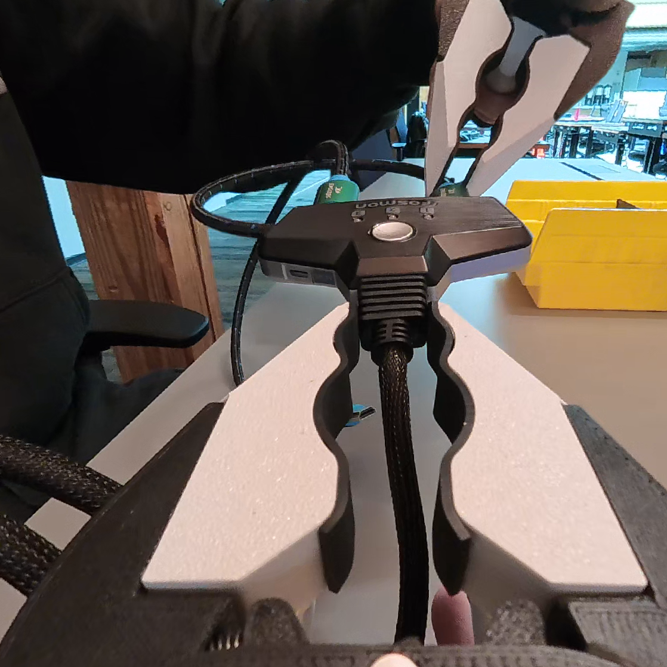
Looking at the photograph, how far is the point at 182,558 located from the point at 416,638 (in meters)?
0.065

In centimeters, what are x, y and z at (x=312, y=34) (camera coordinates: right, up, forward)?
(-1.0, 22.0, 36.9)

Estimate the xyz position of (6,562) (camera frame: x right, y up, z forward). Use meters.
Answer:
(-0.054, -0.039, 0.088)

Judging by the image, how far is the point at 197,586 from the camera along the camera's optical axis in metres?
0.064

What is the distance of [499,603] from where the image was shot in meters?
0.066

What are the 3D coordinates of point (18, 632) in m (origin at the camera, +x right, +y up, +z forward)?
(-0.037, -0.036, 0.062)

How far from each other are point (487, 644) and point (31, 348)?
0.409 m

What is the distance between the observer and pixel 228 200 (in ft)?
10.171

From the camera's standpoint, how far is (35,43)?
390mm

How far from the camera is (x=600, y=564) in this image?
60mm

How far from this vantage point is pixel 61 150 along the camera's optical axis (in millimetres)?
447

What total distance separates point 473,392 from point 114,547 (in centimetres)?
6.5

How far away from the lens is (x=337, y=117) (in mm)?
393

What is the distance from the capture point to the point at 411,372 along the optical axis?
14.42 inches

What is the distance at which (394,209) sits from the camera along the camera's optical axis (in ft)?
0.622
